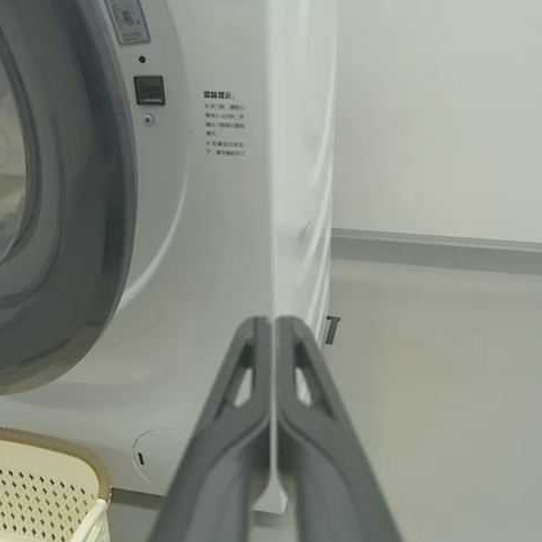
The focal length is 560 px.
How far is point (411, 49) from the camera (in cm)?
85.4
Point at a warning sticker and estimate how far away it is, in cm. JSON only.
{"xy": [222, 124], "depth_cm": 37.8}
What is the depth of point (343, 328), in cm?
92.7
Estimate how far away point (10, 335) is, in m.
0.437
